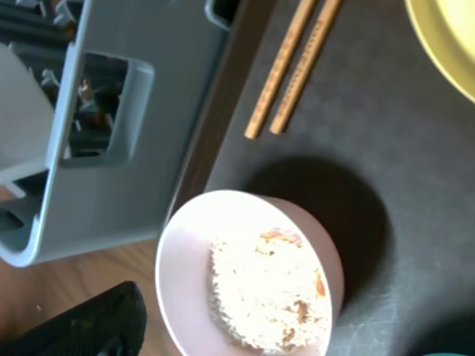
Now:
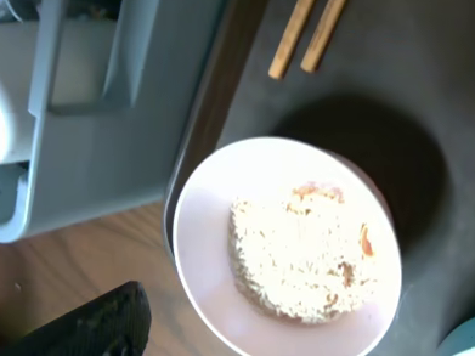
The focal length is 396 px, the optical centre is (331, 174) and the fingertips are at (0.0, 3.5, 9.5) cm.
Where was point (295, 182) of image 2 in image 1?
[263, 228]
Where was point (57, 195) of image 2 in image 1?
[66, 229]
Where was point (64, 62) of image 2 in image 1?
[76, 128]
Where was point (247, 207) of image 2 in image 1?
[224, 247]
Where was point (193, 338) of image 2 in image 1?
out of view
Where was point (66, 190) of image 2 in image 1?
[71, 226]
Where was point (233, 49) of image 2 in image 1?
[218, 113]
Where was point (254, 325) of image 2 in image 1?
[223, 353]
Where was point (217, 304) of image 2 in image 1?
[192, 333]
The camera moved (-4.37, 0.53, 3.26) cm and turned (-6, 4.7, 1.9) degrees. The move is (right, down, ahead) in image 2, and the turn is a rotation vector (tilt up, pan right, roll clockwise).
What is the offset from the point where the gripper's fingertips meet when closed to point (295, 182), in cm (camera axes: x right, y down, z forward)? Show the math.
Same point in image 1: (263, 228)
Lens distortion: small
With the camera's turn undone = (263, 228) rotated by (6, -4.7, -1.9) degrees = (231, 190)
Disparity in x = 231 − 295 = -64 px
Pixels from centre = 231 − 331 = -100 px
Depth = (focal length × move right − pixels from centre × move ahead) ÷ disparity = (396 × (-4.37) − (-100) × 3.26) ÷ (-64) = (-1730.52 − (-326)) ÷ (-64) = -1404.52 ÷ (-64) = 21.9 cm
Right of the camera = (x − centre x) × depth ÷ focal length = (295 − 331) × 21.9 ÷ 396 = -2.0 cm
Down from the camera = (y − centre y) × depth ÷ focal length = (182 − 174) × 21.9 ÷ 396 = 0.4 cm
From the fingertips = (right, down, depth) − fingertips = (-2.0, 0.4, 21.9) − (0.0, 3.5, 9.5) = (-2.0, -3.1, 12.4) cm
Between the fingers? no
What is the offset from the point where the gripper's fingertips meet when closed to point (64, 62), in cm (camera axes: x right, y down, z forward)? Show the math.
Same point in image 1: (76, 128)
Lens distortion: small
With the camera's turn undone = (76, 128) rotated by (6, -4.7, -1.9) degrees = (20, 91)
Disparity in x = 20 − 64 = -44 px
Pixels from centre = 20 − 331 = -311 px
Depth = (focal length × move right − pixels from centre × move ahead) ÷ disparity = (396 × (-4.37) − (-311) × 3.26) ÷ (-44) = (-1730.52 − (-1013.86)) ÷ (-44) = -716.66 ÷ (-44) = 16.3 cm
Right of the camera ≈ -11.1 cm
Down from the camera ≈ -4.7 cm
From the fingertips = (right, down, depth) − fingertips = (-11.1, -4.7, 16.3) − (0.0, 3.5, 9.5) = (-11.1, -8.2, 6.8) cm
Between the fingers? no
